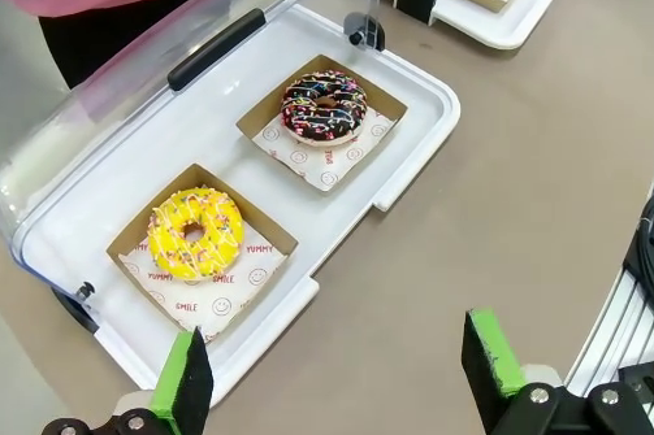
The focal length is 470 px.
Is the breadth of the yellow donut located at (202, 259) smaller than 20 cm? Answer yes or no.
Yes.
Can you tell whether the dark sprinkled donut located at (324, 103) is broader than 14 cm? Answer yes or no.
No.
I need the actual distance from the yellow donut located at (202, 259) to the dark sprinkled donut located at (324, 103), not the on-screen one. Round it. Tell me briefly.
~21 cm
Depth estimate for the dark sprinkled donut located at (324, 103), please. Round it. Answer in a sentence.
The depth is 51 cm.
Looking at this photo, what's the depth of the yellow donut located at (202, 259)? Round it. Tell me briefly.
42 cm or so.
